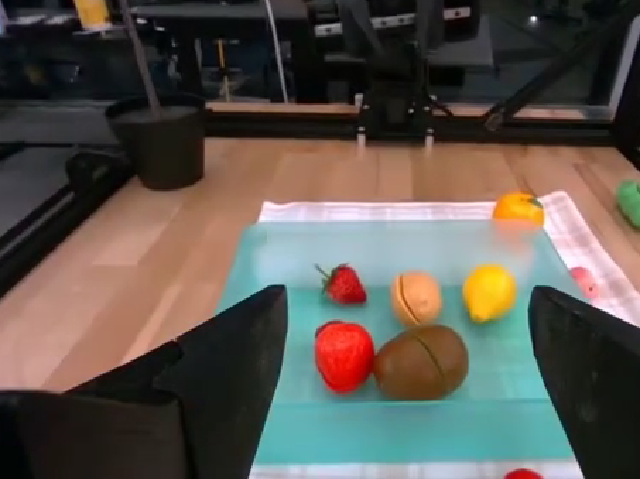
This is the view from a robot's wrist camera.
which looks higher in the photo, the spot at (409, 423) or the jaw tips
the jaw tips
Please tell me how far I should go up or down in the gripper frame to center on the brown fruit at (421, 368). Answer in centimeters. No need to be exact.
13 cm down
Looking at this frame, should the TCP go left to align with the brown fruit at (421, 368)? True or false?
false
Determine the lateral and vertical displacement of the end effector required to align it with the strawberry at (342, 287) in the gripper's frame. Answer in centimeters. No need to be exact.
3 cm left, then 13 cm down
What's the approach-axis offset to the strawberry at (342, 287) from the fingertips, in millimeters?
approx. 255 mm
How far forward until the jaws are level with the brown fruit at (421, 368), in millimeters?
approx. 150 mm
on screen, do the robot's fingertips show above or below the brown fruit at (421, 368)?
above
